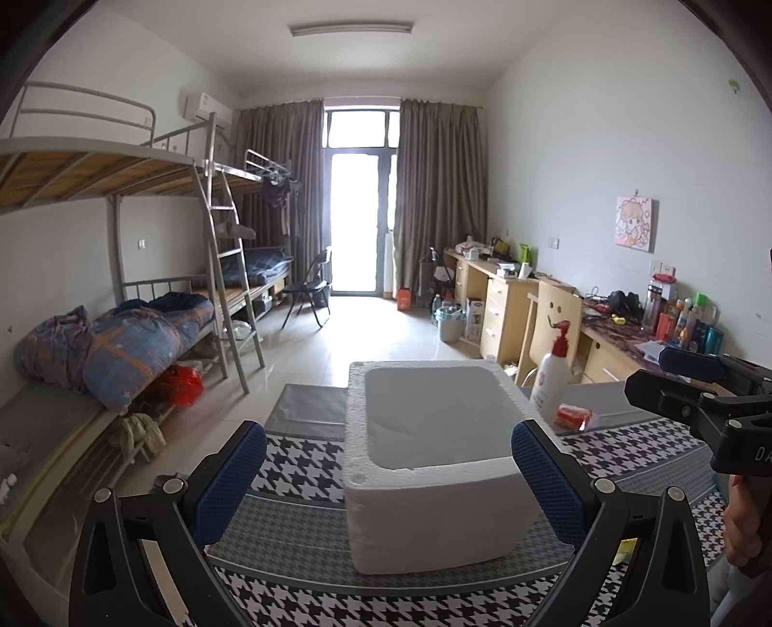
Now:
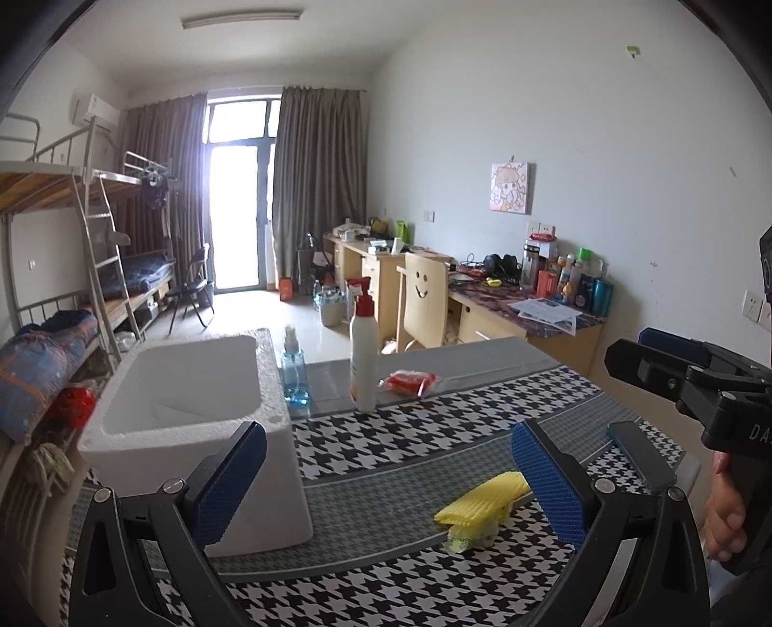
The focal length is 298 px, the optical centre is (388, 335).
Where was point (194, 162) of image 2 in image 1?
[314, 165]
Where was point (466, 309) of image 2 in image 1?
[596, 345]
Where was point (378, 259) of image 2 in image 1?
[507, 282]
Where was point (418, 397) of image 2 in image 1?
[579, 430]
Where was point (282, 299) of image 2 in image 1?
[400, 309]
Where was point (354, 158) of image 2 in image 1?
[475, 176]
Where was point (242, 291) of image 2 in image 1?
[358, 295]
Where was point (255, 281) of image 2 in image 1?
[371, 287]
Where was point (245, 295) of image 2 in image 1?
[361, 300]
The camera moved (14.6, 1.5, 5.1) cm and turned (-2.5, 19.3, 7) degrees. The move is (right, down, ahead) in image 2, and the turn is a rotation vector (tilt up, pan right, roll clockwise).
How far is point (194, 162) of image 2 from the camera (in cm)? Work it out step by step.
Match in image 1: (314, 165)
Lens distortion: too large to triangulate
Estimated depth ≈ 254.7 cm
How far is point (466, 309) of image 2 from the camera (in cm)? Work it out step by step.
Match in image 1: (596, 345)
Lens distortion: too large to triangulate
Estimated depth ≈ 112.4 cm
